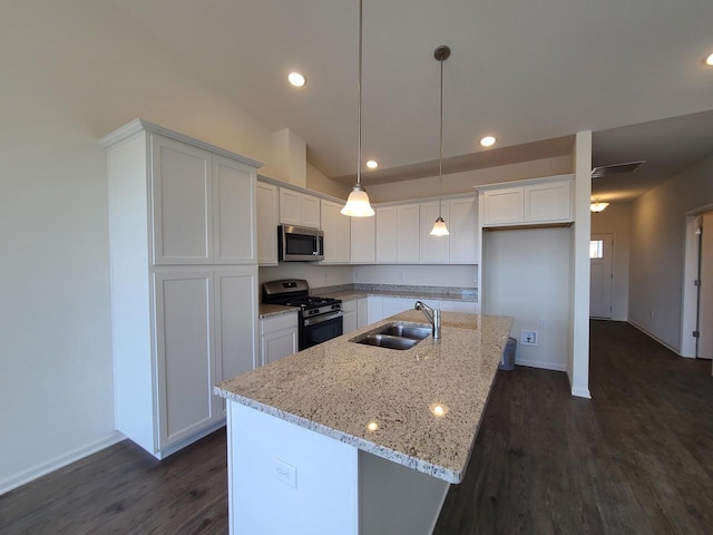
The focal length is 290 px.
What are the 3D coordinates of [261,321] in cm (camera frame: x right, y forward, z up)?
(-91, 279, -52)

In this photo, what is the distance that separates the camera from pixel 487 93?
275 cm

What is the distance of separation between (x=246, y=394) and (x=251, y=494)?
439 millimetres

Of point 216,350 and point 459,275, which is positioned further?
point 459,275

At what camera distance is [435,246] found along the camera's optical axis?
417 centimetres

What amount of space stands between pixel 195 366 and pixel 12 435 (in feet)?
3.61

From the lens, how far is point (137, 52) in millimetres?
2451

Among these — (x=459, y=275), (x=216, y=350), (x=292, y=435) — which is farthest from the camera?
(x=459, y=275)

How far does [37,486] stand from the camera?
188 centimetres

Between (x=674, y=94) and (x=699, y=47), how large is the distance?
43 cm

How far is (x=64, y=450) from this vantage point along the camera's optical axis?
2.09 m

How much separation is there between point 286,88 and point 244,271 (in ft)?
6.37

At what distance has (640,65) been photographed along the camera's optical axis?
2.29 m

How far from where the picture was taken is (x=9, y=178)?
1.87 m

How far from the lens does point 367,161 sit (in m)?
4.09

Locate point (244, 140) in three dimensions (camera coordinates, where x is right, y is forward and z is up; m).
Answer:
(-1.28, 3.35, 1.45)

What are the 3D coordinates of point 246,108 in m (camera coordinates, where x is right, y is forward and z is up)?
(-1.25, 3.33, 1.81)

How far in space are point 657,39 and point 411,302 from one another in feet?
10.7

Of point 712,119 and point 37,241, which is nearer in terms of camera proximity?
point 37,241

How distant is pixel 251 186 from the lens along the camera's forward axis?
2695mm

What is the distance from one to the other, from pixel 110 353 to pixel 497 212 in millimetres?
4114

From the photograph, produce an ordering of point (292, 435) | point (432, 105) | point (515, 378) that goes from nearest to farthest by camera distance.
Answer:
point (292, 435), point (432, 105), point (515, 378)

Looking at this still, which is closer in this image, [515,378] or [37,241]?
[37,241]
